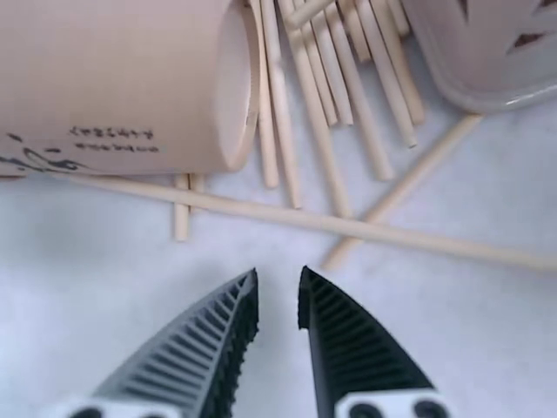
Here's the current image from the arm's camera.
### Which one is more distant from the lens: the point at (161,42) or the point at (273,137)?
The point at (273,137) is farther.

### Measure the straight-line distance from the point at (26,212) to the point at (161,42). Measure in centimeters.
Around 13.1 centimetres.

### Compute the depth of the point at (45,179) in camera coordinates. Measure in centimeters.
About 18.8 centimetres.

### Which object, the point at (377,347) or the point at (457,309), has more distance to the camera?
My answer is the point at (457,309).

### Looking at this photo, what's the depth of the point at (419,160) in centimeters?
Approximately 17.3 centimetres.

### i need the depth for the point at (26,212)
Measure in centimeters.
About 18.9 centimetres.

